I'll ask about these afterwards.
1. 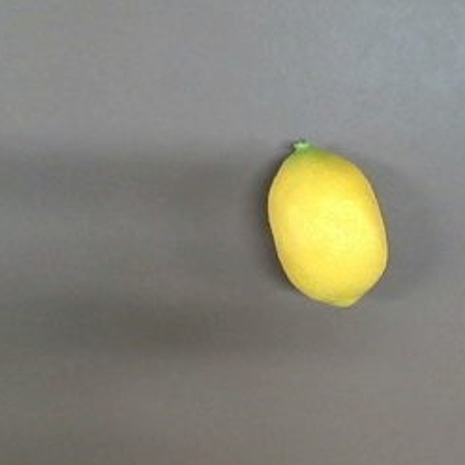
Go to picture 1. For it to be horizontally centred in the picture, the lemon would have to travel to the left.
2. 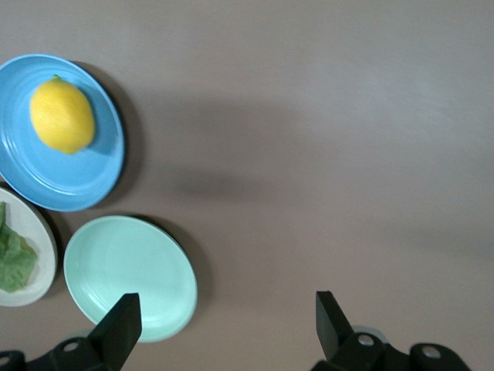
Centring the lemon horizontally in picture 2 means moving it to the right.
